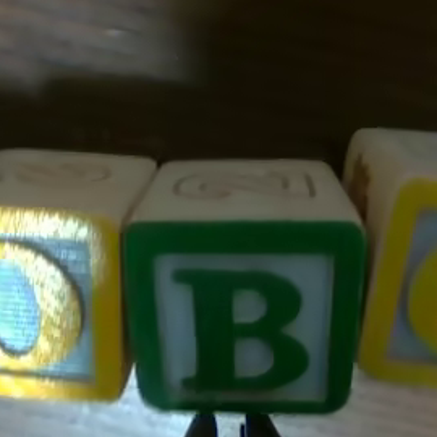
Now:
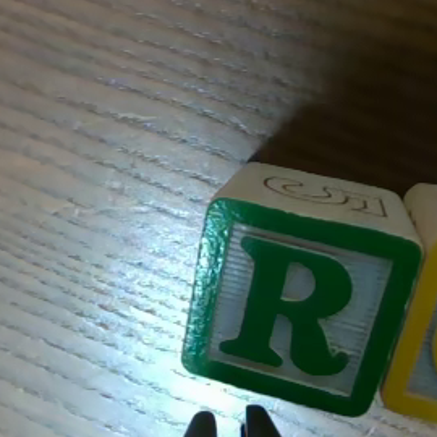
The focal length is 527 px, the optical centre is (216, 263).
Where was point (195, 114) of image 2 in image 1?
out of view
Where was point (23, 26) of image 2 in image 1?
out of view
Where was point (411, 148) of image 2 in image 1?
out of view
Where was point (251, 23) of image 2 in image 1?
out of view
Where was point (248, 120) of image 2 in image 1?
out of view
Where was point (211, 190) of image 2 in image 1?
out of view
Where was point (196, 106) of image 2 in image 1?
out of view
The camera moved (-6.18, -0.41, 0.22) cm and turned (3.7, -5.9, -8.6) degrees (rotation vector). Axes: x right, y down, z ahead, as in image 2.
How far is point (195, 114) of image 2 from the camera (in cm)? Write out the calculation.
Same point in image 1: out of view, so can't triangulate
Depth ≈ 10.0 cm
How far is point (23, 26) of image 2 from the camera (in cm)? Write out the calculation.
Same point in image 1: out of view, so can't triangulate
Depth ≈ 10.2 cm
